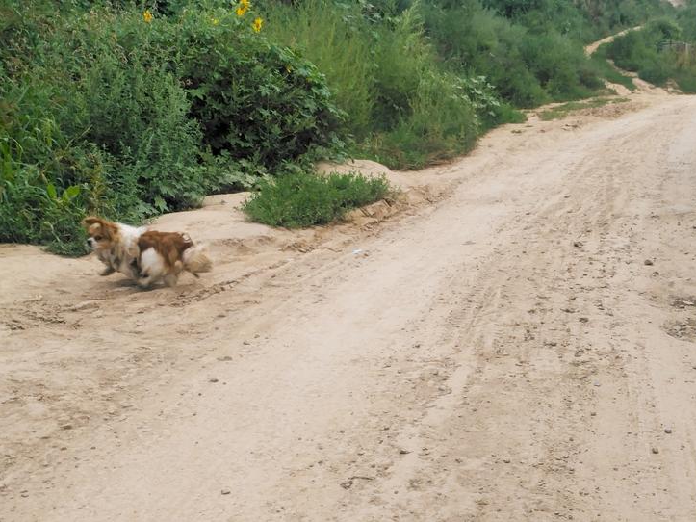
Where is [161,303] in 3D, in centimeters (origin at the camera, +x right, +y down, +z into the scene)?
(-154, 35, 696)

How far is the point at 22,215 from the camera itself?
8.20 m

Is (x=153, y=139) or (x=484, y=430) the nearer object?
(x=484, y=430)

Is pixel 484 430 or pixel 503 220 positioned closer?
pixel 484 430

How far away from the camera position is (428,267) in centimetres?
797

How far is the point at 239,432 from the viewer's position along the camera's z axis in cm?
479

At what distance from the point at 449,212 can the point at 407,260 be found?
2296 millimetres

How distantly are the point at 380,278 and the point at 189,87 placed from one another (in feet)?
16.8

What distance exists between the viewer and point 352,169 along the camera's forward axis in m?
11.8

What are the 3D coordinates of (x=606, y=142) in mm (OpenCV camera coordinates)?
(4646, -2133, 15028)

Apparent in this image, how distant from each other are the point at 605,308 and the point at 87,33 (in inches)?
298

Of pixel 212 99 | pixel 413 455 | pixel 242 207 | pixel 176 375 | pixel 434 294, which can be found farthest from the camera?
pixel 212 99

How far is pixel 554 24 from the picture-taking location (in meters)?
27.0

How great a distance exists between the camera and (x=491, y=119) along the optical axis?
1743cm

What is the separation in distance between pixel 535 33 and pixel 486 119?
9.54m

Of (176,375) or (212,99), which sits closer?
(176,375)

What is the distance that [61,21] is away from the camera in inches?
435

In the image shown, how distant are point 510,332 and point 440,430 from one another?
5.44 ft

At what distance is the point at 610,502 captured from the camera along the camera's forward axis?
4.04 metres

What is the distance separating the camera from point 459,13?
70.2ft

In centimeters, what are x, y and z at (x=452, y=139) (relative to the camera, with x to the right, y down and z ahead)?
(181, -210, 1445)

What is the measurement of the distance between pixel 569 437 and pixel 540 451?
0.24 m

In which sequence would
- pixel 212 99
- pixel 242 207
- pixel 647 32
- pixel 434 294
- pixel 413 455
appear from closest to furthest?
1. pixel 413 455
2. pixel 434 294
3. pixel 242 207
4. pixel 212 99
5. pixel 647 32
